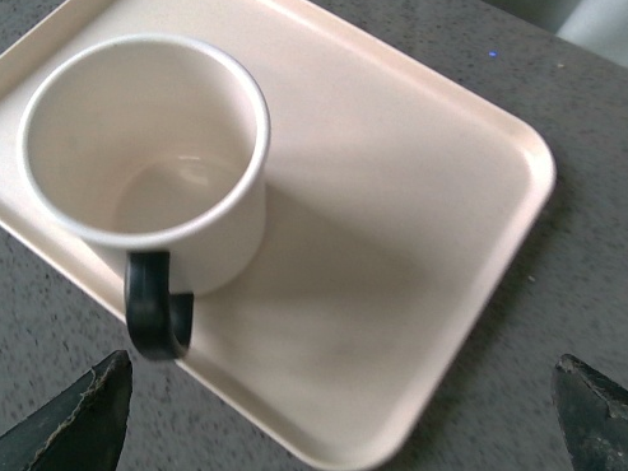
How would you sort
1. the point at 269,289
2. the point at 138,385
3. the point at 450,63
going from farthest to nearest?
the point at 450,63 > the point at 269,289 > the point at 138,385

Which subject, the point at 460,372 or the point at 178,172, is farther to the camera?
the point at 178,172

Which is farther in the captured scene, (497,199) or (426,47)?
(426,47)

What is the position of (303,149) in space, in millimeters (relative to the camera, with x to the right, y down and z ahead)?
(-6, -49, 294)

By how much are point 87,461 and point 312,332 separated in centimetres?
17.6

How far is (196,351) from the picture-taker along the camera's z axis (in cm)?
24.2

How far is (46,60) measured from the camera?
1.013ft

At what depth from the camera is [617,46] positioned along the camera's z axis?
326 millimetres

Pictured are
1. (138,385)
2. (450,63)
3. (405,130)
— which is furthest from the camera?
(450,63)

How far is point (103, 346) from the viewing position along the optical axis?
9.51 inches

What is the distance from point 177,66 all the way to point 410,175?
14.1 centimetres

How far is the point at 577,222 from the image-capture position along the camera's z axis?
0.288 m

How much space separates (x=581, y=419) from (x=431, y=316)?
0.168 meters

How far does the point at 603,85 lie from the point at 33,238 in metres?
0.352

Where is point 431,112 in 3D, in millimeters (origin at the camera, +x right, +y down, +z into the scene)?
(70, -74, 310)

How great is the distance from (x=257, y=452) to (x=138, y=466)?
0.177ft

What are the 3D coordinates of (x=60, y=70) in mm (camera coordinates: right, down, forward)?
(-100, -65, 199)

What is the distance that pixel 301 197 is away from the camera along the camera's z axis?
0.281 m

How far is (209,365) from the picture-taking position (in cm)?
24.0

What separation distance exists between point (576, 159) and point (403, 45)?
0.423ft

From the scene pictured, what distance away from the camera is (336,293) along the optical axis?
26.0cm

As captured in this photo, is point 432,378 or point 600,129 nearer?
point 432,378

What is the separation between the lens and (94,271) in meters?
0.256
